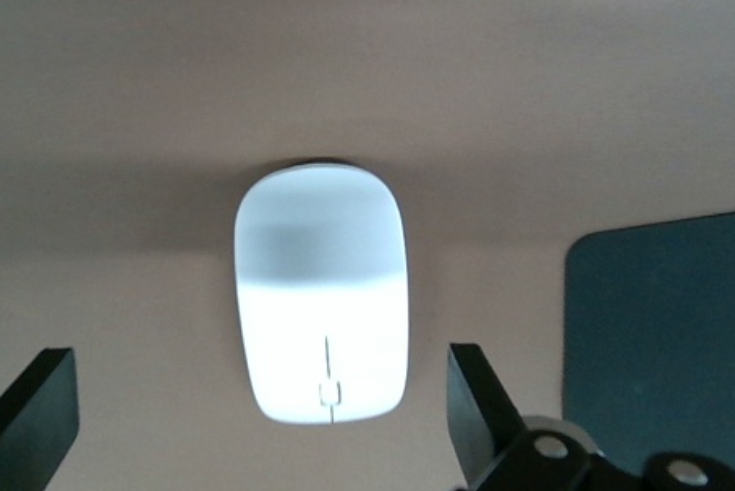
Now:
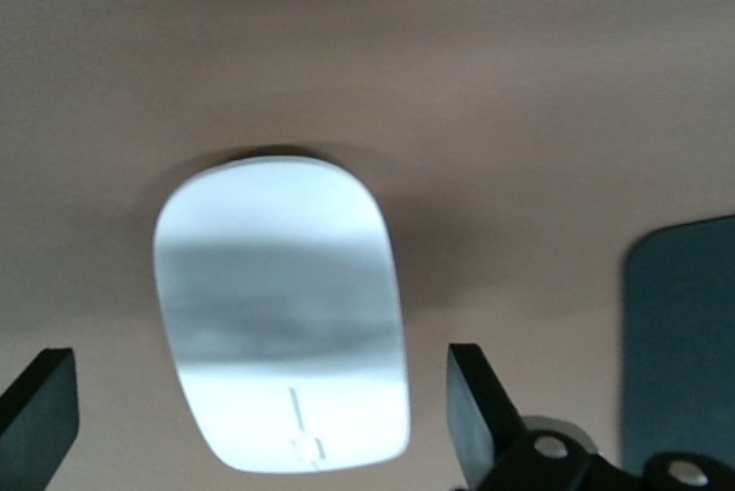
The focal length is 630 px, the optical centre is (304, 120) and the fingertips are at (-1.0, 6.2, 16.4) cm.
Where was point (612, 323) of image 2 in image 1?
[557, 309]
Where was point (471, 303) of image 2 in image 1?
[456, 289]
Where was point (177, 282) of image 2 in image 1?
[248, 257]
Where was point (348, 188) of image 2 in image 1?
[378, 190]
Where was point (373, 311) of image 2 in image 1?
[389, 288]
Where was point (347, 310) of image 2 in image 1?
[370, 286]
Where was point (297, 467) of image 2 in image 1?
[316, 416]
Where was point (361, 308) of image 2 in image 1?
[381, 285]
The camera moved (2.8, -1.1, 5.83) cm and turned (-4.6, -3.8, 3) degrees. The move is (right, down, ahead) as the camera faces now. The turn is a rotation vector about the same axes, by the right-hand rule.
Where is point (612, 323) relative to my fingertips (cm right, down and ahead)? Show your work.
In image 1: (557, 309)
Lens distortion: small
Corrected for the turn = (557, 309) rotated by (4.6, 3.8, -3) degrees = (610, 245)
Parallax in y = 245 − 323 = -78 px
Pixels from centre = 245 − 120 = 125 px
Depth = (focal length × move down − pixels from centre × move ahead) ÷ parallax = (630 × (-1.1) − 125 × 5.83) ÷ (-78) = (-693 − 728.75) ÷ (-78) = -1421.75 ÷ (-78) = 18.2 cm
Right of the camera = (x − centre x) × depth ÷ focal length = (612 − 304) × 18.2 ÷ 630 = 8.9 cm
Down from the camera = (y − centre y) × depth ÷ focal length = (323 − 120) × 18.2 ÷ 630 = 5.9 cm
Offset = (right, down, depth) − fingertips = (8.9, 5.9, 18.2) − (-1.0, 6.2, 16.4) = (9.9, -0.3, 1.8) cm
Would the fingertips close on that exact spot? no
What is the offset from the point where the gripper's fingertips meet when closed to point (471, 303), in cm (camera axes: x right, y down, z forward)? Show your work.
In image 1: (456, 289)
Lens distortion: small
Corrected for the turn = (456, 289) rotated by (4.6, 3.8, -3) degrees = (505, 229)
Parallax in y = 229 − 303 = -74 px
Pixels from centre = 229 − 120 = 109 px
Depth = (focal length × move down − pixels from centre × move ahead) ÷ parallax = (630 × (-1.1) − 109 × 5.83) ÷ (-74) = (-693 − 635.47) ÷ (-74) = -1328.47 ÷ (-74) = 18.0 cm
Right of the camera = (x − centre x) × depth ÷ focal length = (471 − 304) × 18.0 ÷ 630 = 4.8 cm
Down from the camera = (y − centre y) × depth ÷ focal length = (303 − 120) × 18.0 ÷ 630 = 5.2 cm
Offset = (right, down, depth) − fingertips = (4.8, 5.2, 18.0) − (-1.0, 6.2, 16.4) = (5.8, -1.0, 1.6) cm
Would the fingertips close on that exact spot? no
